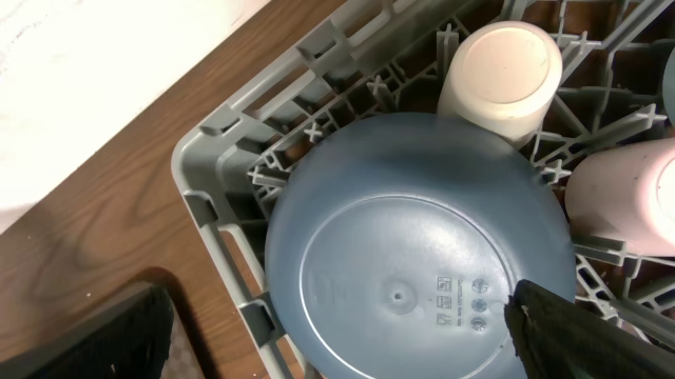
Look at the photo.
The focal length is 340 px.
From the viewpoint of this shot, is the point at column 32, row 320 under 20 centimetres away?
no
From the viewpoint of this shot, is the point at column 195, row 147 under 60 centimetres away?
yes
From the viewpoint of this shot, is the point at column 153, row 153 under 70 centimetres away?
yes
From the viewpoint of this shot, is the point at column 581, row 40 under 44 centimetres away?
yes
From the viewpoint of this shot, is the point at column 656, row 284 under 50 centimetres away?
yes
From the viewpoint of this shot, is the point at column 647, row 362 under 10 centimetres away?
yes
